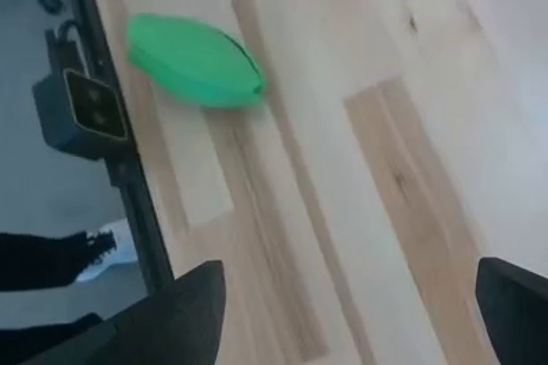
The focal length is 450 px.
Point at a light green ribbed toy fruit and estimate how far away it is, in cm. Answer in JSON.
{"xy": [199, 63], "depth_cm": 26.3}
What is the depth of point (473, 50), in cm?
25.5
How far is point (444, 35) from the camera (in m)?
0.261
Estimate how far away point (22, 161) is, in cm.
145.1
